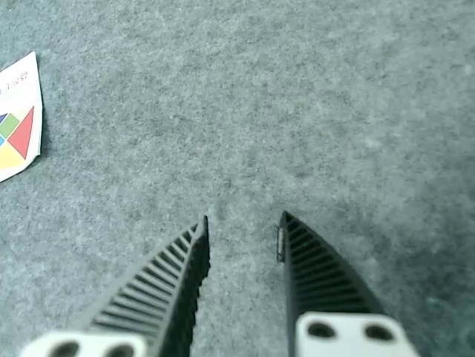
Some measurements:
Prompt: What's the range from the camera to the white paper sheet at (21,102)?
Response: 251 mm

